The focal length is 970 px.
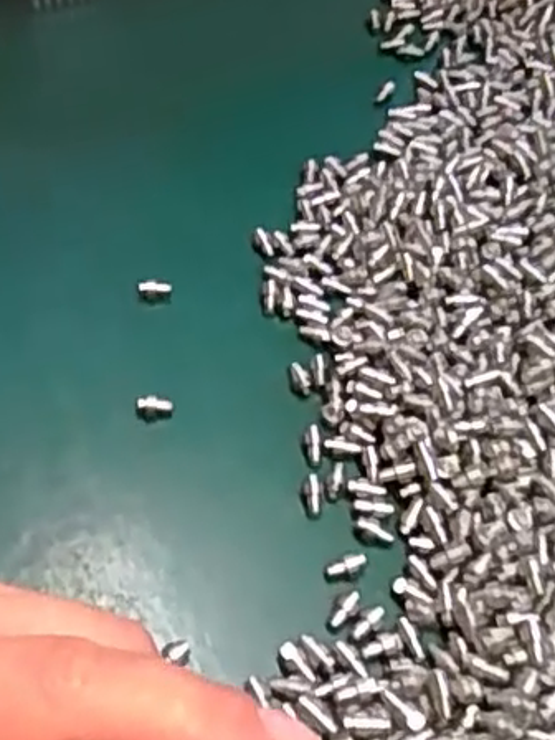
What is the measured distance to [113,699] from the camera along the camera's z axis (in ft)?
0.54

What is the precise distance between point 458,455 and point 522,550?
0.03 m

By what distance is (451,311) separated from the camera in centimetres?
29.4

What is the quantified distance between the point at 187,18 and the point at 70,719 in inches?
11.88

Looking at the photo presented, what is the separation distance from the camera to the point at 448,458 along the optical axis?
26.6cm

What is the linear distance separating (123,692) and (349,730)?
75mm

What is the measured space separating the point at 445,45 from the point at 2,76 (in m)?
0.18

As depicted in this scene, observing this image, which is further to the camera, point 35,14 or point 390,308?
point 35,14

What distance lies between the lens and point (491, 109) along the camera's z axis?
1.167ft

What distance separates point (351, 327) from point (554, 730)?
0.372ft

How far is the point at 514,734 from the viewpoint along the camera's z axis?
8.98 inches

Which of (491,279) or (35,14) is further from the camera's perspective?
(35,14)

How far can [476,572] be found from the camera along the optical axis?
0.25 metres

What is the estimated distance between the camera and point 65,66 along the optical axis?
1.246 feet

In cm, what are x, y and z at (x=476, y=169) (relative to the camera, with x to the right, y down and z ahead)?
(6.6, -6.8, 33.2)

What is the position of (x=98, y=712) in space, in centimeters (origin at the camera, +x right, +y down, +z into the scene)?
(-3.0, 5.5, 16.4)

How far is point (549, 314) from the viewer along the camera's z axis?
0.30 m

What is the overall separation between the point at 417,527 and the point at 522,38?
214 mm

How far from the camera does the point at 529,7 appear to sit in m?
0.38

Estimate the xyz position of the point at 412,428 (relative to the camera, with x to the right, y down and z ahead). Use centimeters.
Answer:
(3.4, 1.4, 26.9)
